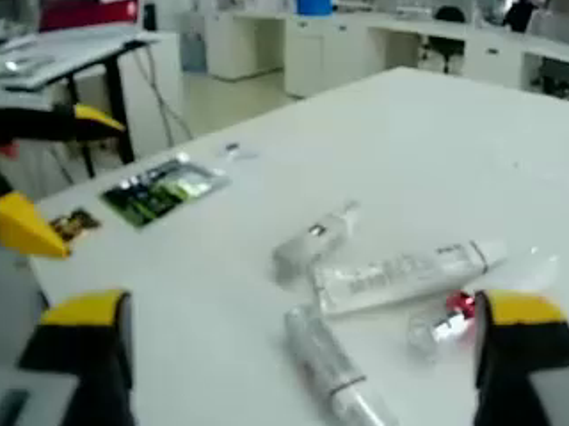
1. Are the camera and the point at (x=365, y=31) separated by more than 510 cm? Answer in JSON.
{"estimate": false}
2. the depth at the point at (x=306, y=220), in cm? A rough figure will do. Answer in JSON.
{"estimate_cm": 43}
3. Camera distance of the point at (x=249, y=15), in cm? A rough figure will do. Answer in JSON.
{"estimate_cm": 307}
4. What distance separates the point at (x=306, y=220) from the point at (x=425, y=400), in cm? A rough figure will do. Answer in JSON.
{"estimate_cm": 25}
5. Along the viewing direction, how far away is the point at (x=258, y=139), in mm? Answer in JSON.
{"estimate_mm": 633}
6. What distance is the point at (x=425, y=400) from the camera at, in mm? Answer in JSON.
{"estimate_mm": 233}
